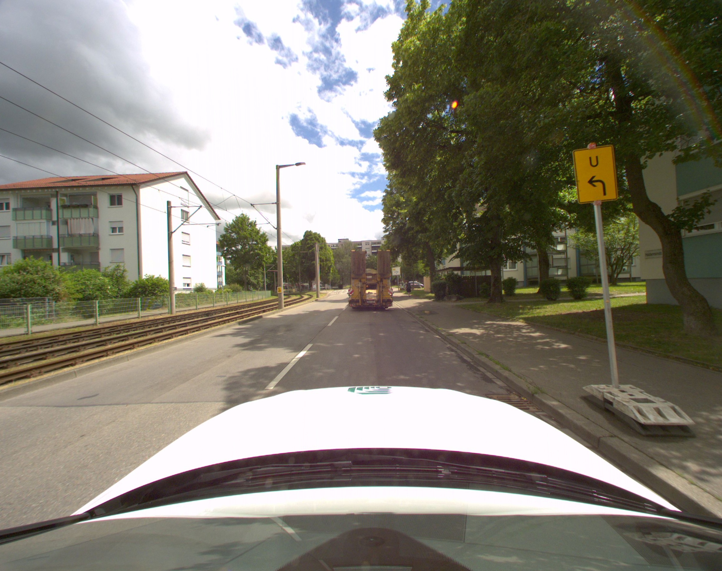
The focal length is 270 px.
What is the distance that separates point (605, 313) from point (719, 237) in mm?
3730

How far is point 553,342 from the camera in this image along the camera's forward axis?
6.02m

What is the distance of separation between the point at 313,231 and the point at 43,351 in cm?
5963

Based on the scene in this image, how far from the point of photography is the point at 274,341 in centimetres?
736

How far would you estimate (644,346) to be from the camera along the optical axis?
16.5 ft

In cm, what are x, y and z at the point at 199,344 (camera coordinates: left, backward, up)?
(449, -729, -160)

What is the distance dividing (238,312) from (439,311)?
12.5 m

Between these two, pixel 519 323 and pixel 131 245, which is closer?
pixel 519 323

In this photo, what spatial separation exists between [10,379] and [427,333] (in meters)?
9.27

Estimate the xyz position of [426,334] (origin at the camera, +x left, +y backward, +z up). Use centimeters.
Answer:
(-183, -818, -152)

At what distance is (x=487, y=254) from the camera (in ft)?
45.1

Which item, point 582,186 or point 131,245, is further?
point 131,245

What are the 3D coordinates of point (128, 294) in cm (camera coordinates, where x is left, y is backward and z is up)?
(1810, -2060, -75)

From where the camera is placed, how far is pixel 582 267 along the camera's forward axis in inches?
1245

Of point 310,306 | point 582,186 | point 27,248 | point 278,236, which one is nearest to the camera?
point 582,186

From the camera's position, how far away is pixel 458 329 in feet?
26.8

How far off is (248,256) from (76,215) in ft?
77.6

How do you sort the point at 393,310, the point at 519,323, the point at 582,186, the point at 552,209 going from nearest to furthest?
the point at 582,186
the point at 519,323
the point at 552,209
the point at 393,310

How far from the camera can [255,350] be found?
634cm

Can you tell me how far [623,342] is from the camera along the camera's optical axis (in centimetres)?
542

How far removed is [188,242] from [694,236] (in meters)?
41.3

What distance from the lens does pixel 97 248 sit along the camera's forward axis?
90.2 feet
